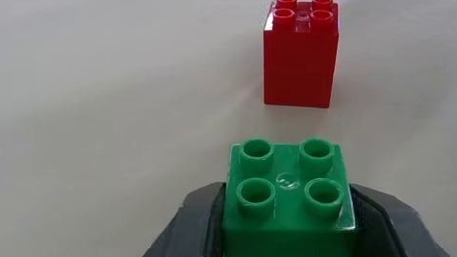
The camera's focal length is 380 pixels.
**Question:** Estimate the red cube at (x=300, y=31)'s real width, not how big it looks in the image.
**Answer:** roughly 0.030 metres

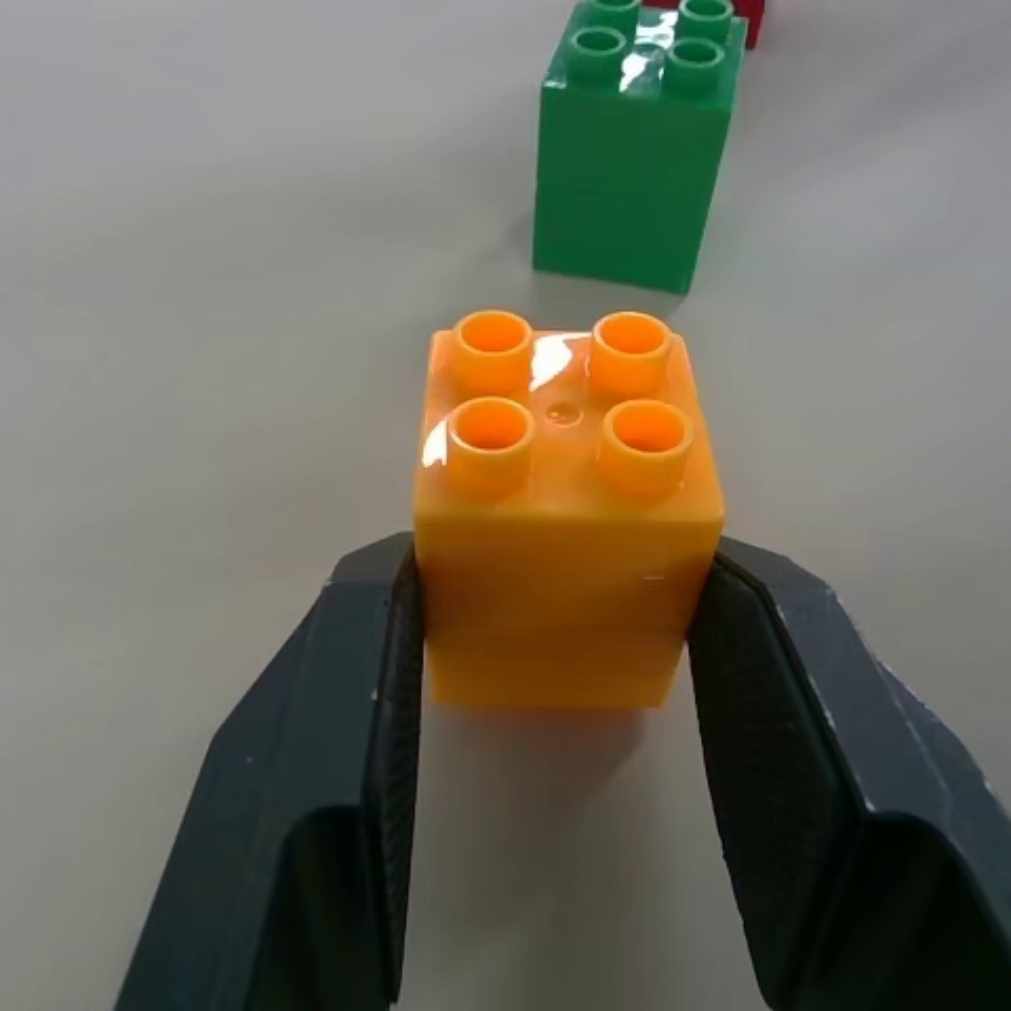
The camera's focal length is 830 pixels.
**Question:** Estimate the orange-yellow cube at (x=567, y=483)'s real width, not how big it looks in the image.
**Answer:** roughly 0.031 metres

